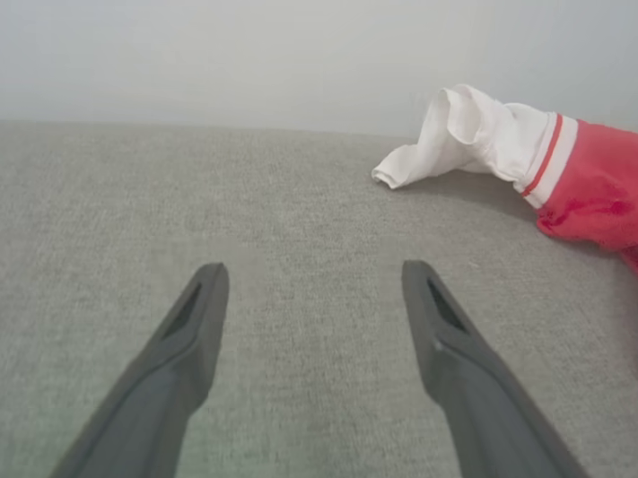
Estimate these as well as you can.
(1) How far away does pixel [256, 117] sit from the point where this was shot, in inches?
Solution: Close to 19.8 in.
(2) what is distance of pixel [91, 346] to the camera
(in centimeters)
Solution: Around 16.4 cm.
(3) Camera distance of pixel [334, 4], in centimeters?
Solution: Close to 43.5 cm.
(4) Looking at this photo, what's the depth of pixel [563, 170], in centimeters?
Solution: Depth: 23.7 cm.
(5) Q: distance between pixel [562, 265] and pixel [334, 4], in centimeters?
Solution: Estimated: 34.6 cm.
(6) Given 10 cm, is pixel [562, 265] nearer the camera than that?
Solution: No.
